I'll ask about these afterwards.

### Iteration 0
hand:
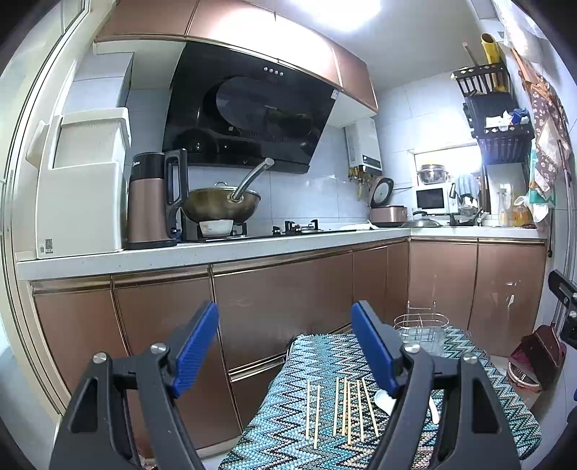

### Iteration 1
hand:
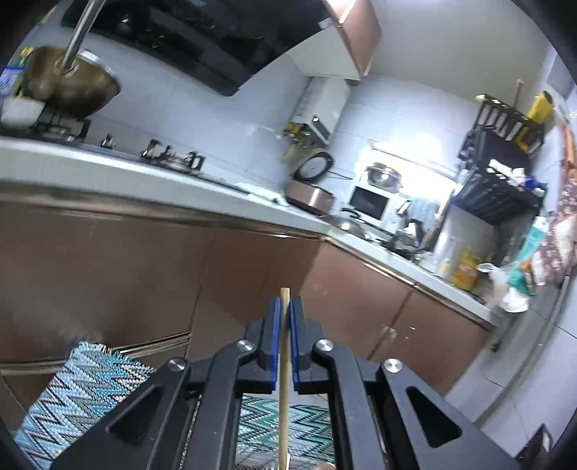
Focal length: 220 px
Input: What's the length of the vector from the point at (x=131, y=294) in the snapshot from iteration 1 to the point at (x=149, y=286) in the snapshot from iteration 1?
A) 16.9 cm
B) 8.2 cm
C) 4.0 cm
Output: C
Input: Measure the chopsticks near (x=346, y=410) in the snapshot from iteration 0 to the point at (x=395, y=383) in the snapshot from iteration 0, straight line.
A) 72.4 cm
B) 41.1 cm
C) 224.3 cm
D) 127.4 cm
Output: B
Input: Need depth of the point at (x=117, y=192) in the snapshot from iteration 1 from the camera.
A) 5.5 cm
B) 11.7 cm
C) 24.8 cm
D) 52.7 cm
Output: C
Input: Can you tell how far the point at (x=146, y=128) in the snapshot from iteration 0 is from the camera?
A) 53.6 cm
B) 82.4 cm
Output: B
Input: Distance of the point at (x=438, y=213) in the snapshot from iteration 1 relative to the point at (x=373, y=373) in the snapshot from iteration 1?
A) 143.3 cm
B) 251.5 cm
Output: A
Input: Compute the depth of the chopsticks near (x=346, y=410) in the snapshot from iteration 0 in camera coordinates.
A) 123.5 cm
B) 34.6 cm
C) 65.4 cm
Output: B
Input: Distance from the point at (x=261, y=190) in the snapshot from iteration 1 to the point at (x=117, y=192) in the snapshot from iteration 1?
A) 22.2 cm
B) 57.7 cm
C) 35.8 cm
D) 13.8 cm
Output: B
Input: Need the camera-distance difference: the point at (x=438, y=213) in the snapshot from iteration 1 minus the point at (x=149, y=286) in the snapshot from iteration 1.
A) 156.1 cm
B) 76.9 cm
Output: B
